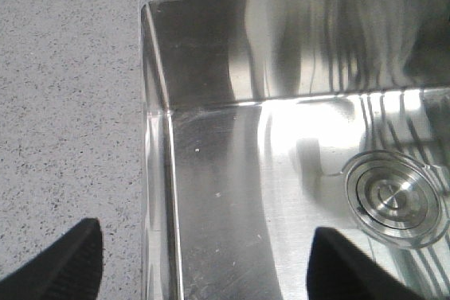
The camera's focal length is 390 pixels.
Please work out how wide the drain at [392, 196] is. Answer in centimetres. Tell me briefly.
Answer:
In reality, the drain at [392, 196] is 11.3 cm wide.
